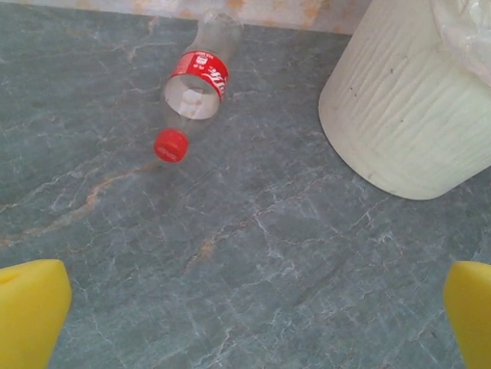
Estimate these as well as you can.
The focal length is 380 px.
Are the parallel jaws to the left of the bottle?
no
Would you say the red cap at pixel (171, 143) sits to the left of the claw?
yes
